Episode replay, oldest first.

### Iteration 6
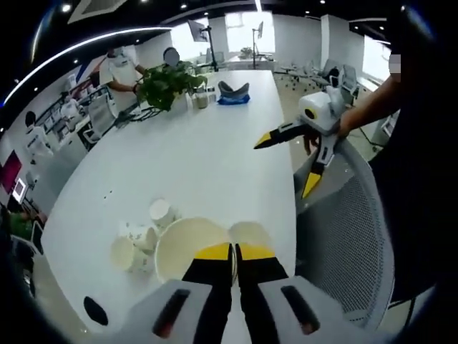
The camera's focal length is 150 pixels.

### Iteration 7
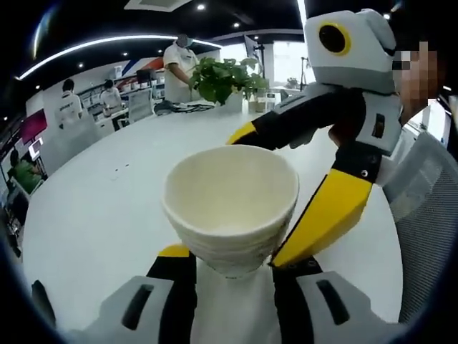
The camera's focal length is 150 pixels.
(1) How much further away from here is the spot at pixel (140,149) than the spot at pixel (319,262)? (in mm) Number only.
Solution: 291
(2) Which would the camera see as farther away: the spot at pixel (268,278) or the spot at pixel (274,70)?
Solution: spot at pixel (274,70)
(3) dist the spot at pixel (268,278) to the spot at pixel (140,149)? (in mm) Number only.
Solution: 479
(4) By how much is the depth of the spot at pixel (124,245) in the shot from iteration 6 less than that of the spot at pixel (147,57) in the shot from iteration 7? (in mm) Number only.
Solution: 3532
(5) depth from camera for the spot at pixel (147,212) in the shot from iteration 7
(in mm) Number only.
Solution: 208
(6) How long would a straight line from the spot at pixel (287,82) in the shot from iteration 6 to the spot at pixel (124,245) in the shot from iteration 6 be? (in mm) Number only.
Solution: 4633
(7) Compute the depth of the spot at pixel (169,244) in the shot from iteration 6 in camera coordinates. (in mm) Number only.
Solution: 118
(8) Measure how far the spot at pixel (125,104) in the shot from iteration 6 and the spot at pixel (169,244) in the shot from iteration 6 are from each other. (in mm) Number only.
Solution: 1725
